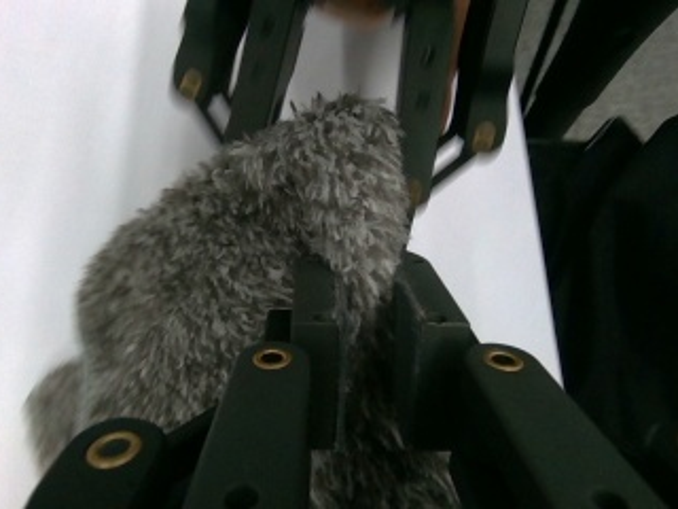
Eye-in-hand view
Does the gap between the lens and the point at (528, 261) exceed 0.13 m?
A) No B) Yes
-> B)
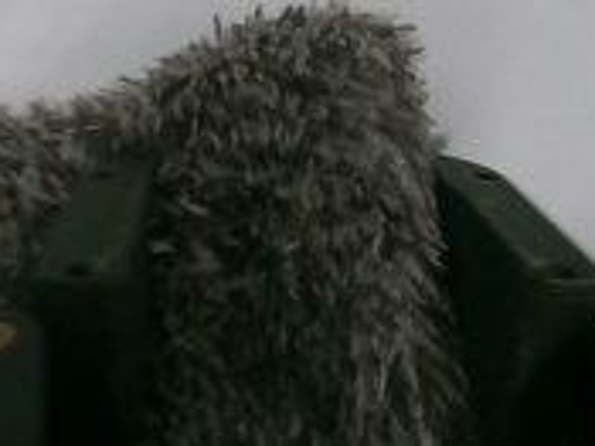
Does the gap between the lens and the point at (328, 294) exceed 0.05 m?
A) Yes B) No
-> A)
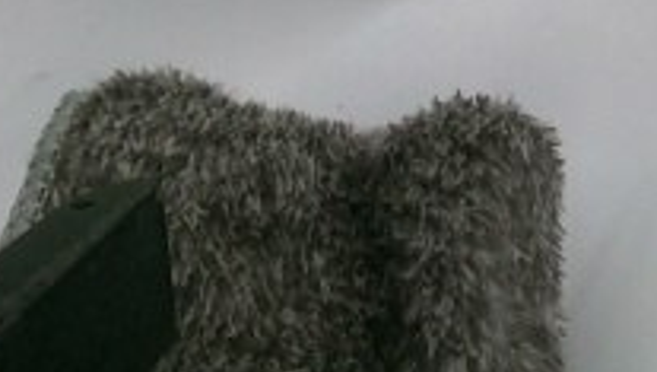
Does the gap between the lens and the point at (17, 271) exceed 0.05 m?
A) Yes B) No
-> A)
